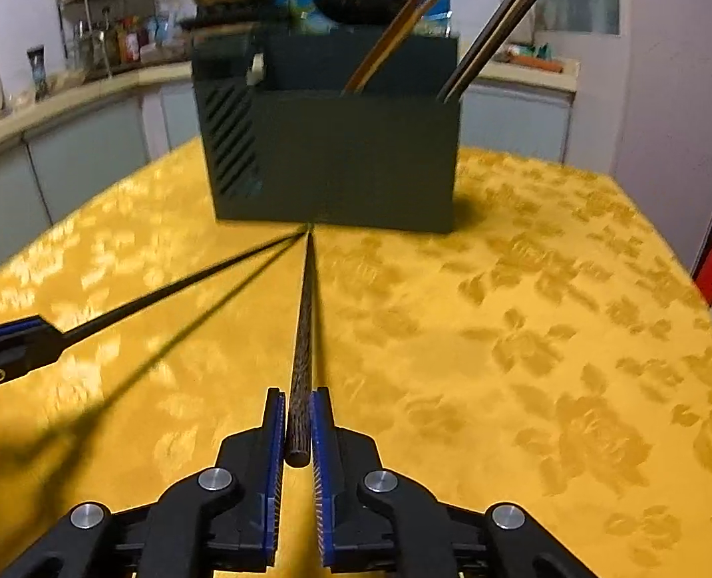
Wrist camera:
Query: Which is nearer to the camera, would you say: the spot at (604, 331) or the spot at (146, 187)?
Result: spot at (604, 331)
Query: camera distance: the spot at (426, 502) less than the spot at (384, 455)?
Result: Yes.
Query: i need the depth for the spot at (619, 406)
Answer in mm. Number only.
Result: 191
Query: At what distance from the camera does the spot at (411, 459) appear? Answer in mm. Number only.
Result: 171
Query: What's the camera depth reading for the spot at (601, 435)? Answer in mm. Number only.
Result: 176
